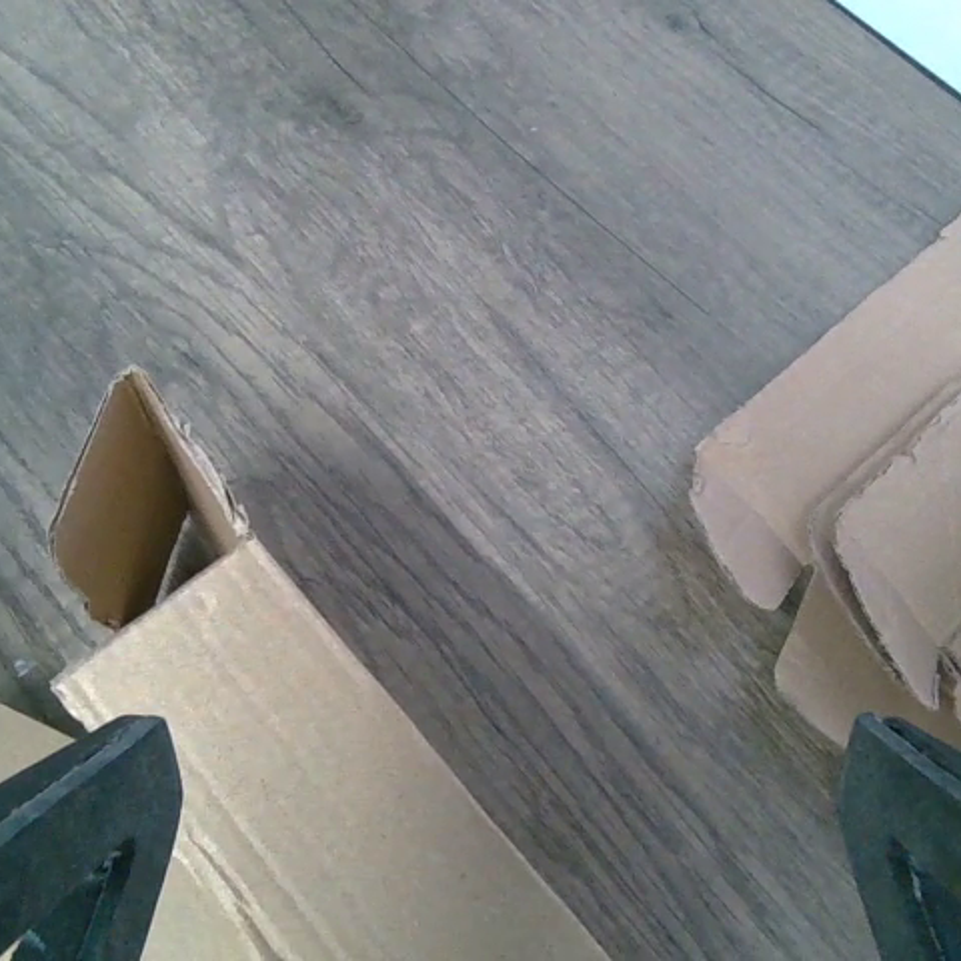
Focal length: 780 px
What is the fingertip distance to the paper box near column 337, row 841?

6.7 centimeters.

